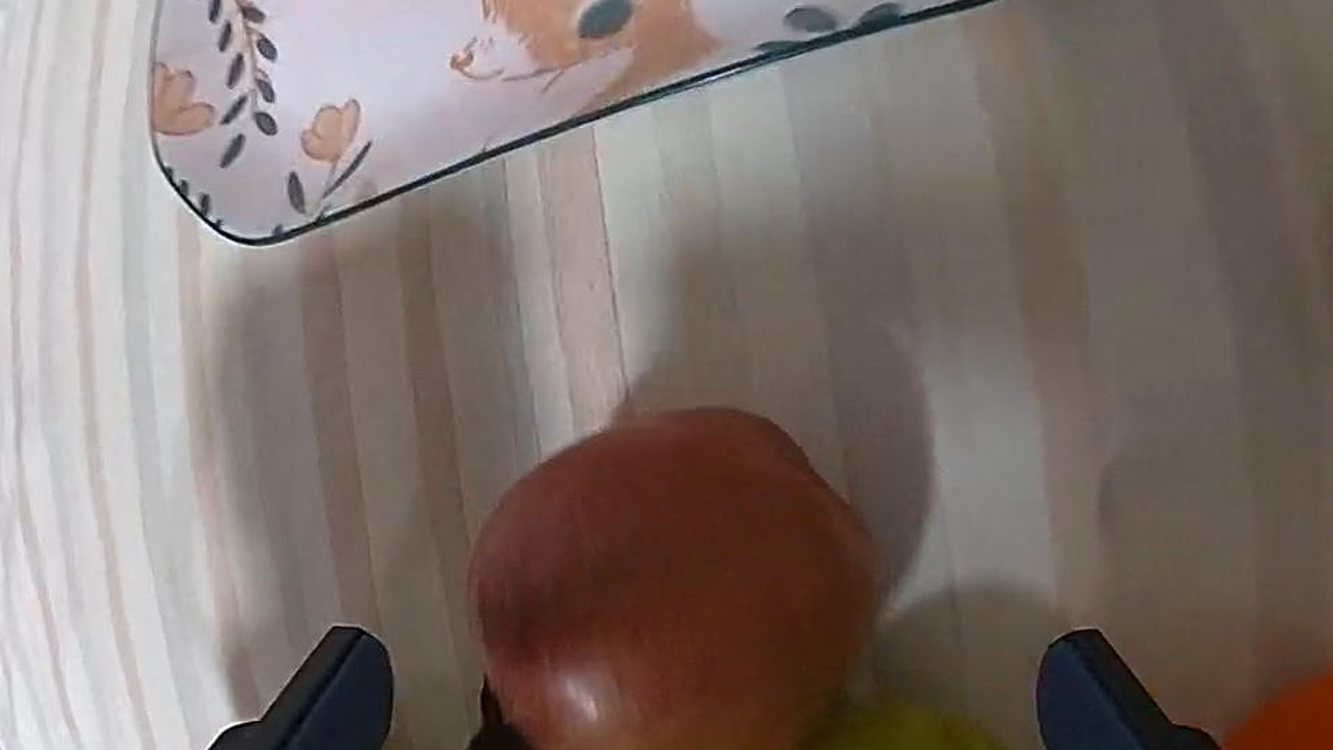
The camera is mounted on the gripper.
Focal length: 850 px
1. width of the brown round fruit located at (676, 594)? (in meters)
0.063
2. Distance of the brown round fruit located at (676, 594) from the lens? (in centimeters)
12.1
